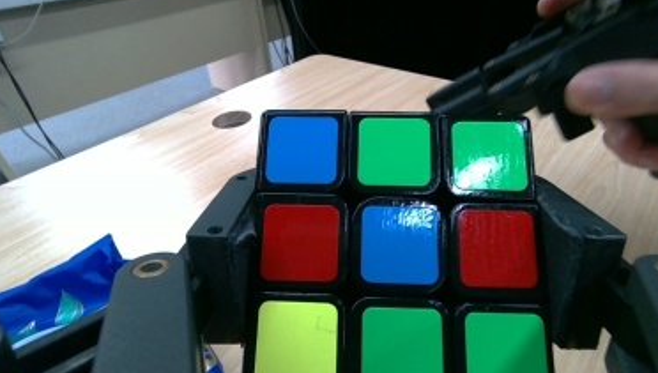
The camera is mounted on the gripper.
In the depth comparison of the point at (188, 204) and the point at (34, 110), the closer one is the point at (188, 204).
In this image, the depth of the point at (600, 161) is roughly thirty-five centimetres.
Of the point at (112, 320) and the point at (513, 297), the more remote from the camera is the point at (513, 297).
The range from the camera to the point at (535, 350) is eight centimetres.
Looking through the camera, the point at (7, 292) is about twenty-four centimetres away.
